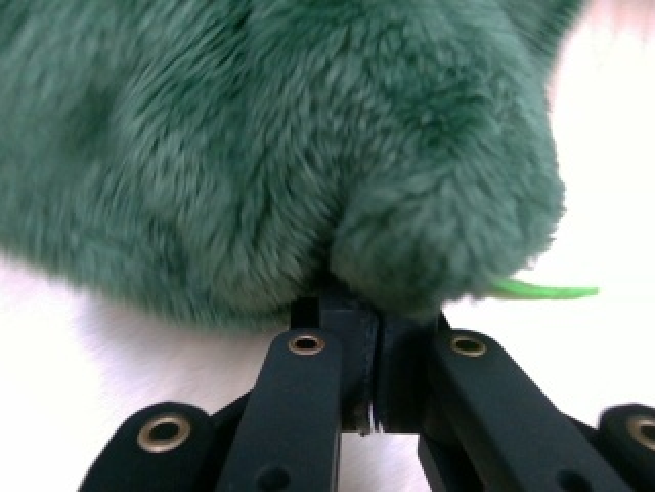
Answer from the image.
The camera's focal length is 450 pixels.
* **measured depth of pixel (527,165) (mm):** 77
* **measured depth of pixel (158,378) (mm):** 101
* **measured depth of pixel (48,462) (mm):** 92
